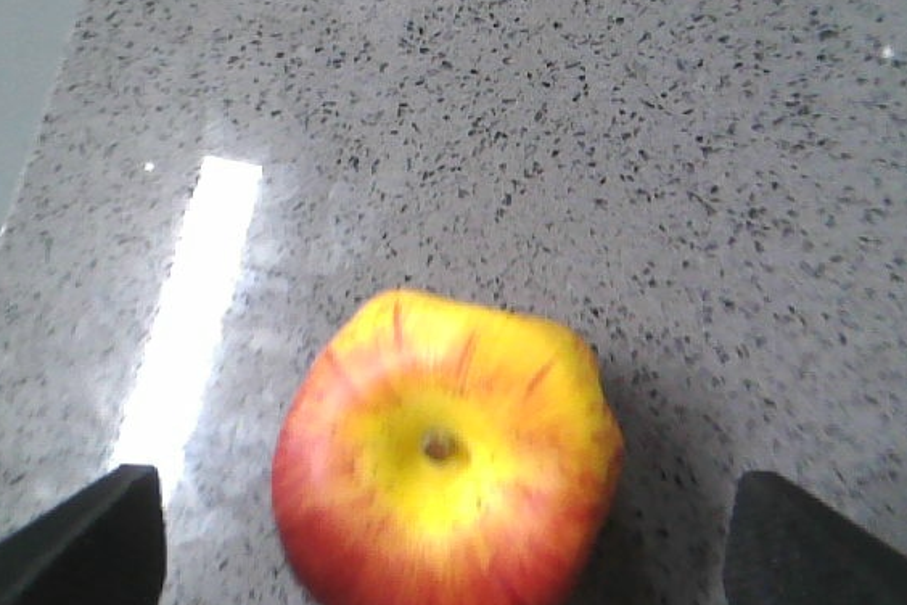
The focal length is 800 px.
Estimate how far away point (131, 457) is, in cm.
22.0
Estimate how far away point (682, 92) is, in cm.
22.7
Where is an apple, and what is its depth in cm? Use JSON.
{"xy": [449, 457], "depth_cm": 15.1}
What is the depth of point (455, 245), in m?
0.22
